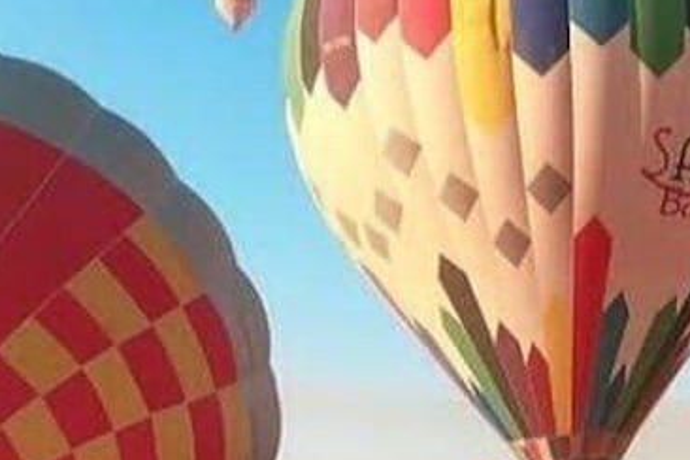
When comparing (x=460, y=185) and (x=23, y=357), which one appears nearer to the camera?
(x=23, y=357)

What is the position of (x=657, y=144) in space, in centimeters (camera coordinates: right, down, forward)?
(367, -101, 2141)

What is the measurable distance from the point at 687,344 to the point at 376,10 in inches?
223

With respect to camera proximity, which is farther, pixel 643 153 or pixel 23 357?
pixel 643 153

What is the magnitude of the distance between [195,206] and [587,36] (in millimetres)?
4950

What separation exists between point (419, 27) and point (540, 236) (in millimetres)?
2884

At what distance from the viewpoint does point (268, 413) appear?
71.1ft

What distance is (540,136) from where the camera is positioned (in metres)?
21.4

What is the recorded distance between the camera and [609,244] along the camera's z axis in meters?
21.6

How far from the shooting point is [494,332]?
2226 centimetres

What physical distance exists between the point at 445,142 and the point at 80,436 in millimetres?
6134

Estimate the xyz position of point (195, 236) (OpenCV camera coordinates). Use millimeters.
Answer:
(-1640, 70, 20297)

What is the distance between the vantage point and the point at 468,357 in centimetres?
2287

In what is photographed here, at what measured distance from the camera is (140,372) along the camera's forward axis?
18791 mm

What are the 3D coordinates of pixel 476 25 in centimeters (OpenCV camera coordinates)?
(154, -241, 2155)

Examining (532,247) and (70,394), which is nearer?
(70,394)

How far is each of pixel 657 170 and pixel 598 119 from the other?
0.95 meters

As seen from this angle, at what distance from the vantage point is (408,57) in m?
22.0

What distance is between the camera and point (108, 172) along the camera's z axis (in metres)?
19.4

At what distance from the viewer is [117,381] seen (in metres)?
18.5

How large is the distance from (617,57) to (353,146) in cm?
364
